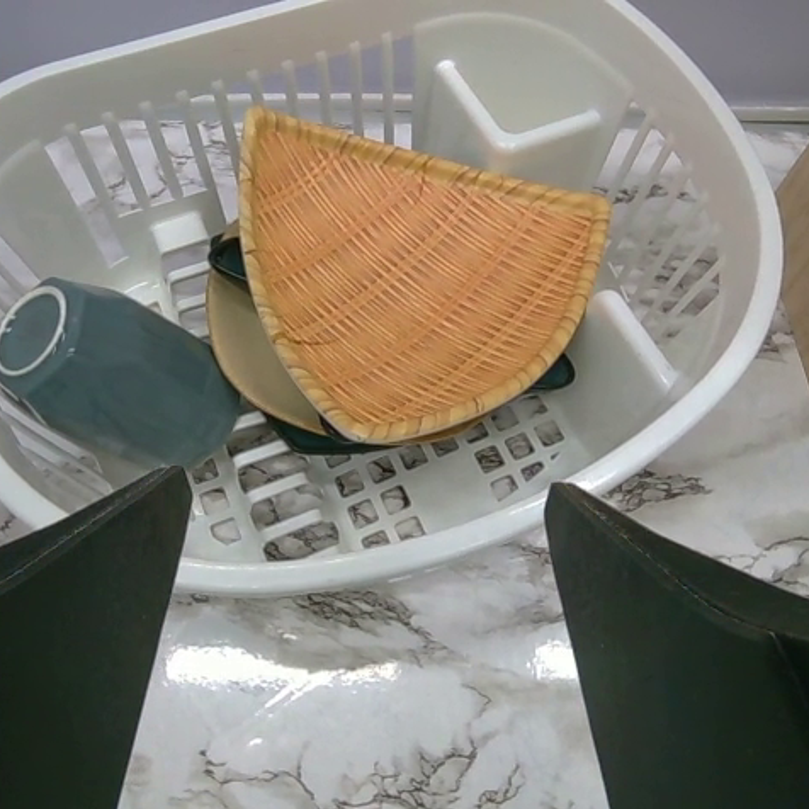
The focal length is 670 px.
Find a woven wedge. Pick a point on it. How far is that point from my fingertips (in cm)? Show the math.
Where the fingertips would meet: at (358, 500), depth: about 14.9 cm
Woven wedge: at (408, 281), depth: about 40.8 cm
Ahead = object depth - fingertip depth = 40.8 - 14.9 = 25.9 cm
Right of the fingertips: about 2.0 cm
Down from the fingertips: about -10.1 cm
Total distance = sqrt(ahead^2 + right^2 + down^2) = sqrt(25.9^2 + 2.0^2 + (-10.1)^2) = 27.9 cm
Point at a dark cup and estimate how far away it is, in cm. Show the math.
Position in the image: (111, 374)
Opposite edges: (5, 317), (228, 439)
Apparent span = sqrt((228 - 5)^2 + (439 - 317)^2) = 254 px
Actual span: about 12.9 cm
Distance from the camera = focal length * actual span / apparent span = 670 * 12.9 / 254 = 34.0 cm
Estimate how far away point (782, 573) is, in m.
0.399
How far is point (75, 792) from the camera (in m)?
0.099
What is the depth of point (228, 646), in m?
0.382
